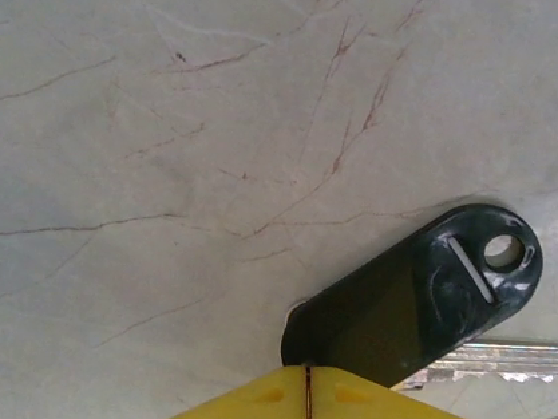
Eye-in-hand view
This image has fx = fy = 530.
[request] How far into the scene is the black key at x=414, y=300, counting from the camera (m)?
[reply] The black key at x=414, y=300 appears at a camera distance of 0.090 m.
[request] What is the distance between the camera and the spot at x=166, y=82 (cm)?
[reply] Seen from the camera, the spot at x=166, y=82 lies at a depth of 8.3 cm.
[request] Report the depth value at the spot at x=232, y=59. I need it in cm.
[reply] From the viewpoint of this photo, the spot at x=232, y=59 is 8.1 cm away.
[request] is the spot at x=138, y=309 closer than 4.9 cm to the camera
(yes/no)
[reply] No.
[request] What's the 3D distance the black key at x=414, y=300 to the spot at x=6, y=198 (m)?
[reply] From the black key at x=414, y=300 to the spot at x=6, y=198 it is 0.072 m.
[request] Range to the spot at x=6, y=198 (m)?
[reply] The range from the camera to the spot at x=6, y=198 is 0.091 m.
